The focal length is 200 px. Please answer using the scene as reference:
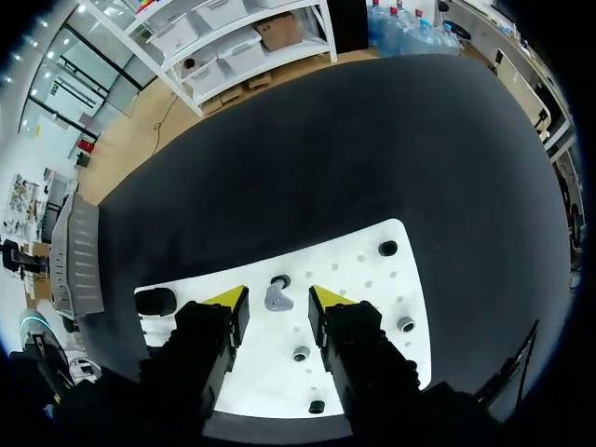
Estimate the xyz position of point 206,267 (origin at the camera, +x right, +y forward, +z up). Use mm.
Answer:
(-76, 173, -48)

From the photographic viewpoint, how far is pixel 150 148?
1.506 metres

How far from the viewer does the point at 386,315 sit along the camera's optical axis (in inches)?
4.65

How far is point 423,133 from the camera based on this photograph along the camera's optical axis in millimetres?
145

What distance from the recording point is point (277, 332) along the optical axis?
13.6cm

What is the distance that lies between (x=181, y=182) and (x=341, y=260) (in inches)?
7.62

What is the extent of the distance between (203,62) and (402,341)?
1569 mm

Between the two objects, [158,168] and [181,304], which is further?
[158,168]

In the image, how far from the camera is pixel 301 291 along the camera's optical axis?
0.458 feet

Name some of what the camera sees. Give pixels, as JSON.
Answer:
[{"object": "small lavender earbud", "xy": [277, 300]}]

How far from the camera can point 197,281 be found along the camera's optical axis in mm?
165

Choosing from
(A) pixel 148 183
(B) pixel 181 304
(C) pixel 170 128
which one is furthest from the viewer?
(C) pixel 170 128

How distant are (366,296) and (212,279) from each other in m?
0.128

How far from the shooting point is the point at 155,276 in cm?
18.9

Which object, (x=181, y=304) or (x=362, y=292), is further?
(x=181, y=304)

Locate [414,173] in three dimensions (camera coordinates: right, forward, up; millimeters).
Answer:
(111, 141, 38)

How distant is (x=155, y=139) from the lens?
151.4 centimetres

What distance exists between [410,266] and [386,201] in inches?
2.16
